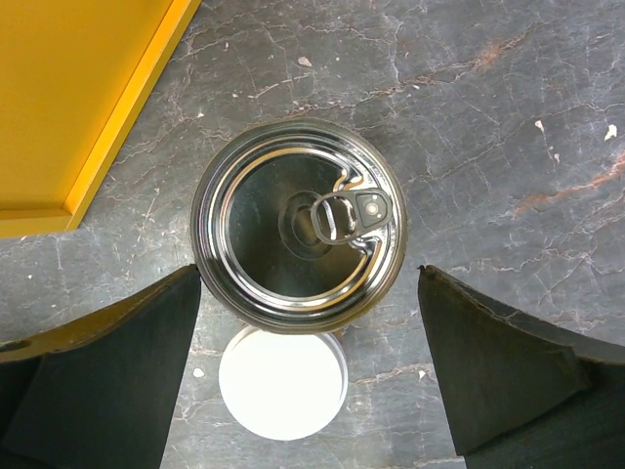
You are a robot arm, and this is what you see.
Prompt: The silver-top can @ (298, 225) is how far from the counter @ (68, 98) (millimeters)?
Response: ~144 mm

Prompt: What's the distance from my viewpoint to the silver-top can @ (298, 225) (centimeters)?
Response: I'd estimate 15.1 cm.

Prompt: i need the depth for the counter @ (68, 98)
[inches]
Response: Around 7.6 in.

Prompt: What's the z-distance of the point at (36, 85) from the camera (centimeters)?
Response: That's 17.1 cm.

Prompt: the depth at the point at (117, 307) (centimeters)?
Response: Estimated at 10.3 cm.

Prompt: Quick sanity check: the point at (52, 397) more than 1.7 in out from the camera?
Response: Yes

